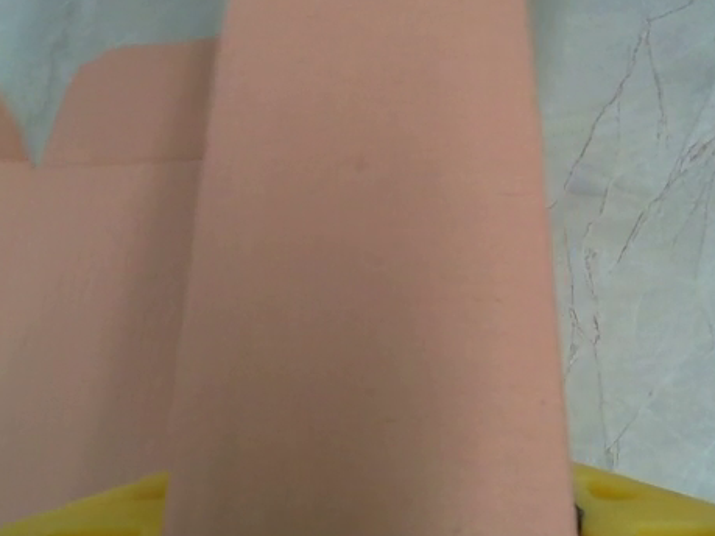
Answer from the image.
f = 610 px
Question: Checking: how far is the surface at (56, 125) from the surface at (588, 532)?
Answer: 0.213 m

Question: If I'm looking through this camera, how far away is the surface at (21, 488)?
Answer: 0.171 m

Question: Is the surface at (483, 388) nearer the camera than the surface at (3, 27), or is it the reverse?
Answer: the surface at (483, 388)

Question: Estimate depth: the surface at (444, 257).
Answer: 0.067 m

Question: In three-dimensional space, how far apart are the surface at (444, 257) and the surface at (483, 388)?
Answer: 0.015 m

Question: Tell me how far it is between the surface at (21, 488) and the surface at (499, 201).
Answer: 0.164 m

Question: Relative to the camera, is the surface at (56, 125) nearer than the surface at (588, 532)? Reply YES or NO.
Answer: NO

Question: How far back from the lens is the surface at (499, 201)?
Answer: 0.069 m

